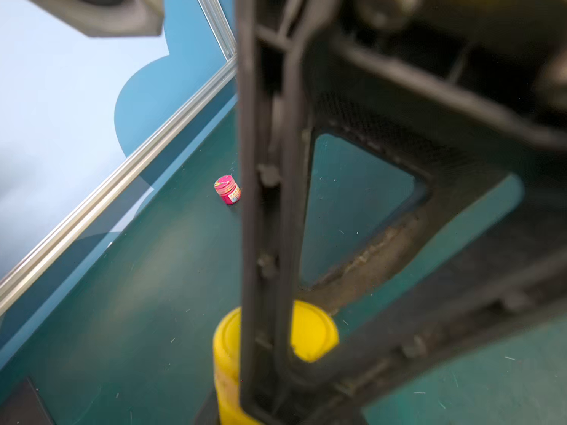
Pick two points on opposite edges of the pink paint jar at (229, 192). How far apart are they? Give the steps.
Real size ≈ 4.2 cm
Edges: (220, 178), (236, 201)
Size in the image = √((236 − 220)² + (201 − 178)²) = 28 px
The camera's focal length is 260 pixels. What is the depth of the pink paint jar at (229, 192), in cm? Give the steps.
Distance = focal length × real size ÷ size in the image = 260 × 4.2 ÷ 28 = 39.0 cm
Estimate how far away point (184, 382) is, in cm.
25.0
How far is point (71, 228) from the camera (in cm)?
43.4
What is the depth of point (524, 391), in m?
0.158
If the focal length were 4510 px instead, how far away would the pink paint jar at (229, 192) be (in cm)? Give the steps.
Distance = focal length × real size ÷ size in the image = 4510 × 4.2 ÷ 28 = 676.5 cm
